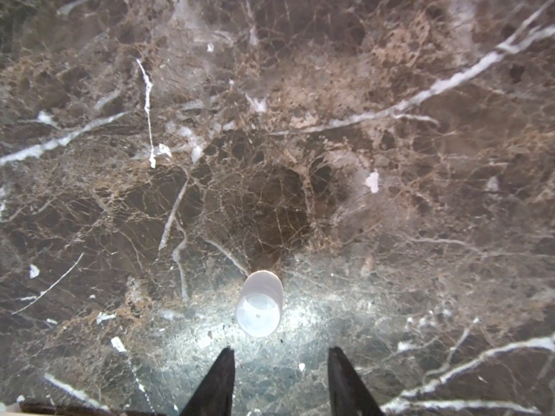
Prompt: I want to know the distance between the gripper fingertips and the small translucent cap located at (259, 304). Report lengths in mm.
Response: roughly 29 mm

